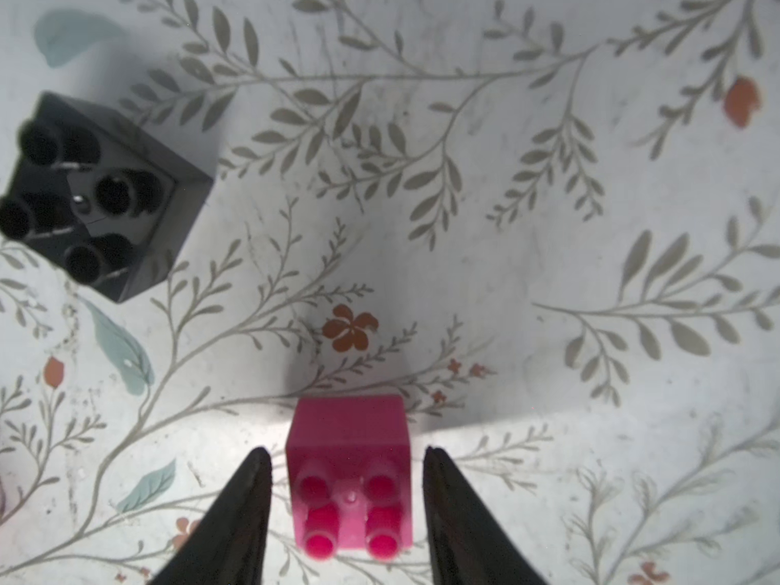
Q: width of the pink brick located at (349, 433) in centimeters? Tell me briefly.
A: The breadth of the pink brick located at (349, 433) is about 3.0cm.
